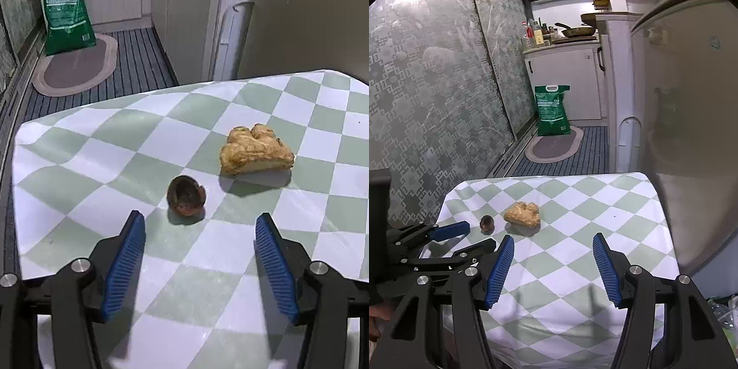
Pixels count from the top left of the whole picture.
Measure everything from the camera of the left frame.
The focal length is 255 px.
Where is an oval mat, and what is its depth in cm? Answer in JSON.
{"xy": [76, 68], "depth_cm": 97.0}
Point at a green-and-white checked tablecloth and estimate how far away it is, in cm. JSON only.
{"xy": [346, 110], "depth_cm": 19.3}
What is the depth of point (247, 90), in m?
0.188
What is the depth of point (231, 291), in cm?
10.2
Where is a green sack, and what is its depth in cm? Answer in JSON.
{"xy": [68, 10], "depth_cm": 94.3}
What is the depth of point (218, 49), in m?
0.520
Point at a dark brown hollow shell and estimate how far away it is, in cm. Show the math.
Position in the image: (186, 199)
Endpoints: (184, 218), (188, 175)
Span in the image = √((188 − 184)² + (218 − 175)²) = 43 px
True span ≈ 2.2 cm
Depth = focal length × true span ÷ span in the image = 255 × 2.2 ÷ 43 = 13.0 cm
